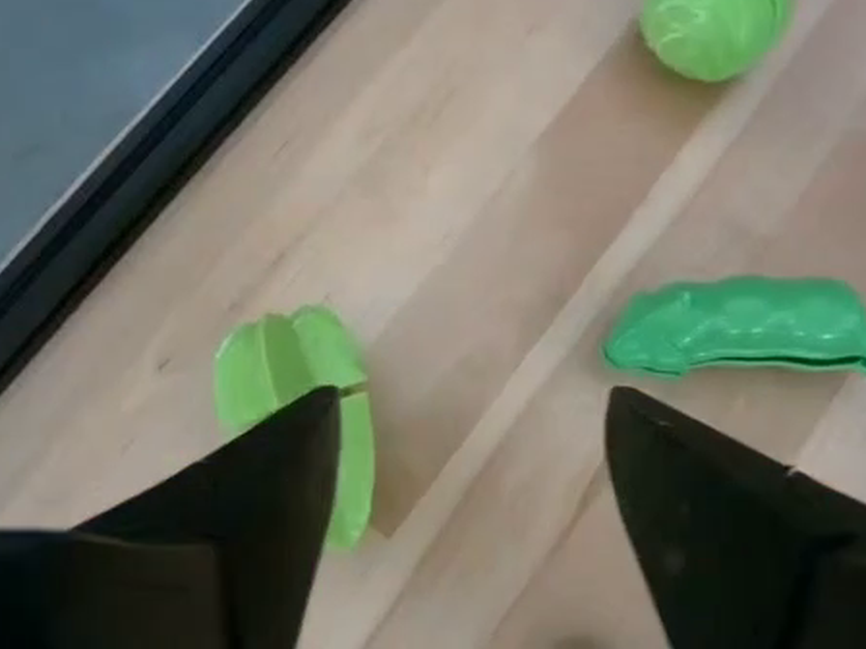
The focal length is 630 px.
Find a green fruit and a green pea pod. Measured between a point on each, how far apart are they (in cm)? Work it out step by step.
Green fruit: at (718, 2), depth ≈ 21.4 cm
Green pea pod: at (741, 321), depth ≈ 19.8 cm
Gap across the image ≈ 11.0 cm
Depth gap = 21.4 − 19.8 = 1.6 cm
Straight-line distance = √(gap across the image² + depth gap²) = √(11.0² + 1.6²) = 11.1 cm
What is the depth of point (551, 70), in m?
0.25
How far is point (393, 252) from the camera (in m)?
0.24
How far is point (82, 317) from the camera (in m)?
0.23
